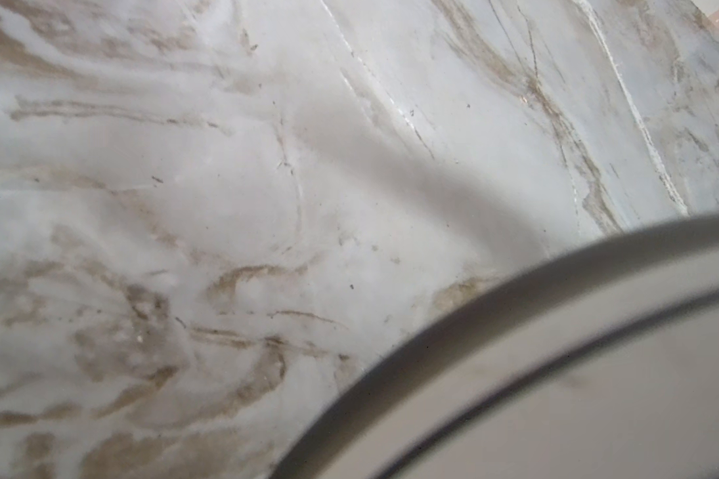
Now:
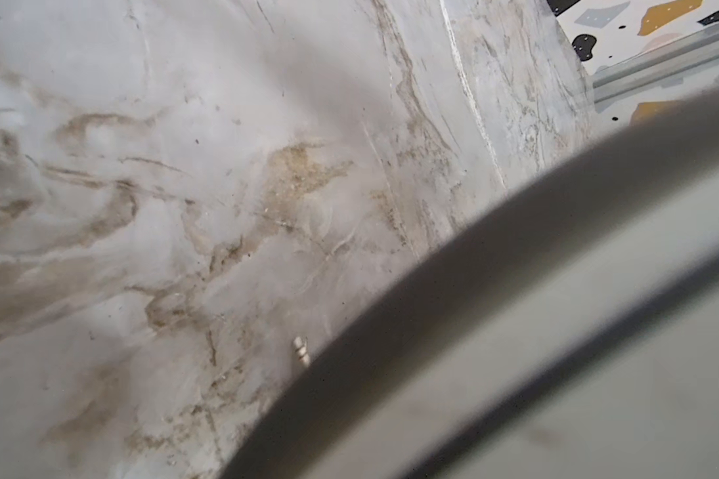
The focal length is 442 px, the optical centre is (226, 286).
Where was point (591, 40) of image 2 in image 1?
out of view
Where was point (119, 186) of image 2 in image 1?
[267, 344]
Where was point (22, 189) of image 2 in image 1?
[169, 355]
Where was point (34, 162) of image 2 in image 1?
[183, 324]
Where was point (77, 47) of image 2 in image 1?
[231, 200]
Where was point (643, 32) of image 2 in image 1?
out of view
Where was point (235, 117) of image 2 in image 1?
[393, 255]
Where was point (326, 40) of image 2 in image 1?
[493, 159]
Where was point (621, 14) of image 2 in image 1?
out of view
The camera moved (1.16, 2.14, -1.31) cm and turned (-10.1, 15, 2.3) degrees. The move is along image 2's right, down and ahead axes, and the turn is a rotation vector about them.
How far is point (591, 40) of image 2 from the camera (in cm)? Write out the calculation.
Match in image 1: out of view, so can't triangulate
Depth ≈ 53.3 cm
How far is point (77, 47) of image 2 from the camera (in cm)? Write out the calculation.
Match in image 1: (231, 200)
Lens distortion: small, but non-square pixels can throw off triangulation
Depth ≈ 12.7 cm
